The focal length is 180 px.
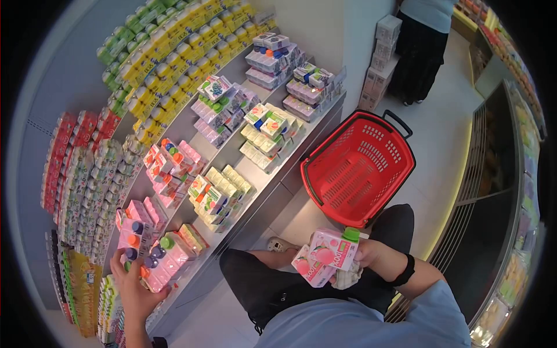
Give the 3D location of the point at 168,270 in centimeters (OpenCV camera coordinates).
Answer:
(-22.7, 18.1, 28.0)

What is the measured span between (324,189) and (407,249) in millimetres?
617

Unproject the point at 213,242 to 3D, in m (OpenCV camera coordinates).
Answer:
(-0.251, 0.230, 0.619)

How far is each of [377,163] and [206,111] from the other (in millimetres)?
943

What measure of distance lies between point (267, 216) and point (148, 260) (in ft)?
2.559

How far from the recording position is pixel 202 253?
0.626 m

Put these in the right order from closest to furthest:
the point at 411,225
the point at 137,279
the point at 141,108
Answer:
the point at 137,279 → the point at 141,108 → the point at 411,225

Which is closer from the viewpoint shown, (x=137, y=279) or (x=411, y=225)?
(x=137, y=279)

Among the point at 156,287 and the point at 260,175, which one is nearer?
the point at 156,287

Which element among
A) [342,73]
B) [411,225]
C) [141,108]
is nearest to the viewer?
[141,108]

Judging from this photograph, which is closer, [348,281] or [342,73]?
[348,281]

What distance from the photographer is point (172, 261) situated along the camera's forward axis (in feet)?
0.947

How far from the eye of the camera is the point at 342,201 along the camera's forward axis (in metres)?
1.010

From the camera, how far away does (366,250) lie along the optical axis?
245 millimetres

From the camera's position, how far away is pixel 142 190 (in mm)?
552

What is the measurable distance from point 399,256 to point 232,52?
30.48 inches

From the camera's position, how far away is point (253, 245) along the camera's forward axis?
3.386 feet

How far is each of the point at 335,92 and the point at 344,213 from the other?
2.132 feet

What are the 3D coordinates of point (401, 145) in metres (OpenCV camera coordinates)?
(0.552, -0.163, 0.667)

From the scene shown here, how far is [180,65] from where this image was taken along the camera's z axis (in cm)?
40.1

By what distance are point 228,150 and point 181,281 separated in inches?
23.56

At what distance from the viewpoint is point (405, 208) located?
529mm

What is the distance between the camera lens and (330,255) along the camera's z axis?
251 mm
